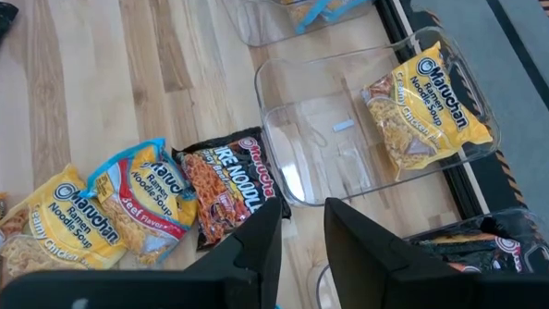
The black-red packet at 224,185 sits 353 mm from the camera.
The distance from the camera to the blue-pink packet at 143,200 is 337 mm.
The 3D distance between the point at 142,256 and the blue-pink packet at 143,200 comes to 64 mm.
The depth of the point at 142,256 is 337 mm.
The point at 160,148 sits 364 mm from the camera.
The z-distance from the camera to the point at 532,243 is 334 mm.
